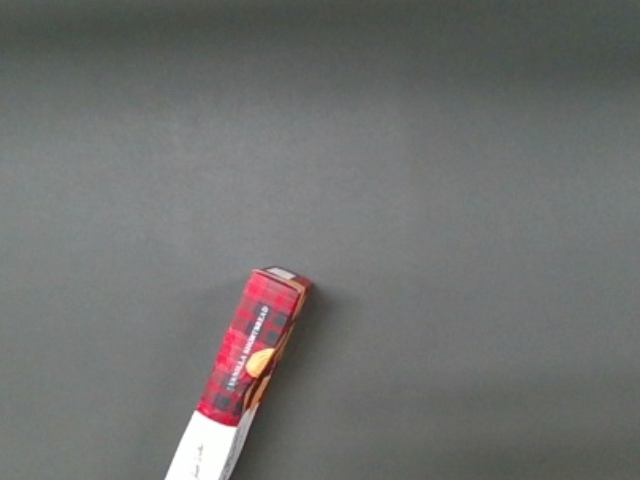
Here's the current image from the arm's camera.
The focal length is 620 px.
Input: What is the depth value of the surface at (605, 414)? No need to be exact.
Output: About 542 mm
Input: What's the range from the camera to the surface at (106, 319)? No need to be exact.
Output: About 565 mm
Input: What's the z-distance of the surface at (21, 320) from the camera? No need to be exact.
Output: About 569 mm
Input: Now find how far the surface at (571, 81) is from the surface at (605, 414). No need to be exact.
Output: About 300 mm
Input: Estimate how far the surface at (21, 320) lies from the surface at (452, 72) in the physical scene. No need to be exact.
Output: About 453 mm
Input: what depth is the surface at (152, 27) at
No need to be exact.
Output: About 570 mm
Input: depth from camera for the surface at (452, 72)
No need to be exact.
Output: About 555 mm
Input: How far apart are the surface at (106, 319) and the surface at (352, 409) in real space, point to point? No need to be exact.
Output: About 242 mm
